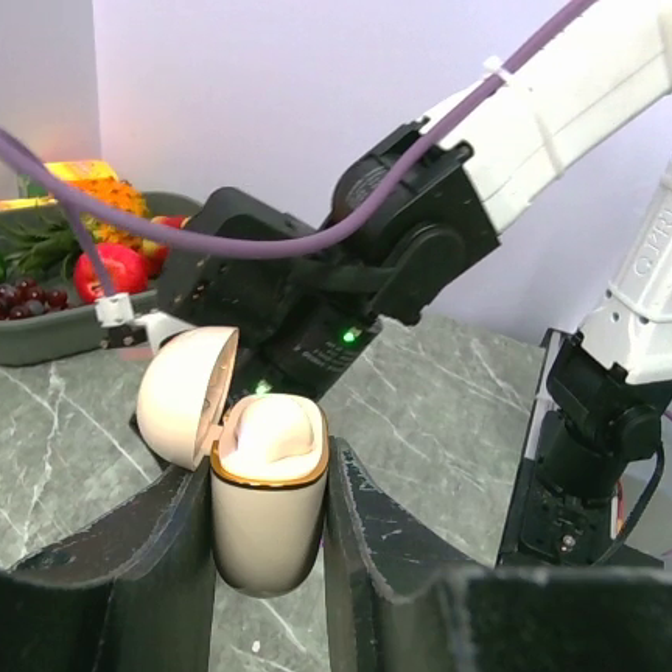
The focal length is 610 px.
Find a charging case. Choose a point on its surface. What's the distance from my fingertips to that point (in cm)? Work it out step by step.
Where the fingertips would meet: at (277, 449), depth ≈ 14.9 cm
Charging case: at (266, 501), depth ≈ 10.7 cm
Ahead = object depth − fingertip depth = 10.7 − 14.9 = -4.2 cm
Right of the fingertips ≈ 0.0 cm
Down from the fingertips ≈ 0.4 cm
Distance = √(ahead² + right² + down²) = √((-4.2)² + 0.0² + 0.4²) = 4.2 cm
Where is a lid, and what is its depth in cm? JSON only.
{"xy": [187, 380], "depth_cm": 11.0}
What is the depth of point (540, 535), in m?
0.49
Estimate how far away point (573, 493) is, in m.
0.53
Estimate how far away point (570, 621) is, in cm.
3.2
